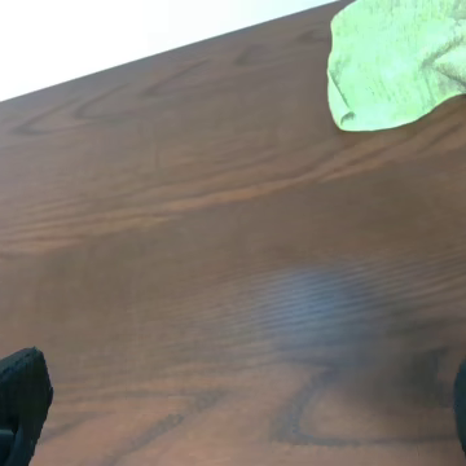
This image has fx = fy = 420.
Q: Say how far the tool tip is from the green cloth located at 422,51. No need to be exact.
A: 42 cm.
